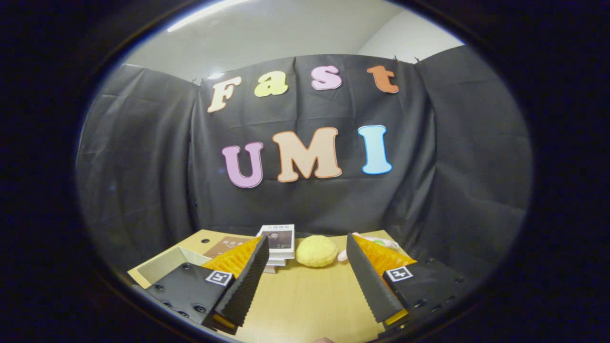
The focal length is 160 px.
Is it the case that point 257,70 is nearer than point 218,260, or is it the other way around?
point 218,260

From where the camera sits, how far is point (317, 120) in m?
0.83

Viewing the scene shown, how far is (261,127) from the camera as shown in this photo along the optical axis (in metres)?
0.88

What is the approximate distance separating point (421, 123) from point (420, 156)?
22.8 centimetres

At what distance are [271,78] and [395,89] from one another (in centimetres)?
80.4

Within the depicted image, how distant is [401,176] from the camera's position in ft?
2.50

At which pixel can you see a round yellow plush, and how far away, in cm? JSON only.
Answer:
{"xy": [316, 251], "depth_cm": 51.2}

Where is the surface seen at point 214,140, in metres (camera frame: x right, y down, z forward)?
(-0.667, -0.300, 0.939)

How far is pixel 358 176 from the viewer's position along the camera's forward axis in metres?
0.83

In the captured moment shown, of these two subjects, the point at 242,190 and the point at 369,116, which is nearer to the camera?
the point at 369,116

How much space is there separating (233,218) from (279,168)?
0.53 m

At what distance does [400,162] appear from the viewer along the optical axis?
76.0cm

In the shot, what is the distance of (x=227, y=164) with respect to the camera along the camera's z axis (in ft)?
3.12

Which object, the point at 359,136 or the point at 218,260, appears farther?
the point at 359,136

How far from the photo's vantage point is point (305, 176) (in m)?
0.89

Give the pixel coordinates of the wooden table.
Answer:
(305, 305)

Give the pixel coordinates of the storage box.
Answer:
(164, 267)

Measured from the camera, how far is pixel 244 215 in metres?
0.96

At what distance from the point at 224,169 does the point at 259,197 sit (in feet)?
1.09

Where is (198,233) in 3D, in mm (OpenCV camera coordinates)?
(-720, 418, 778)
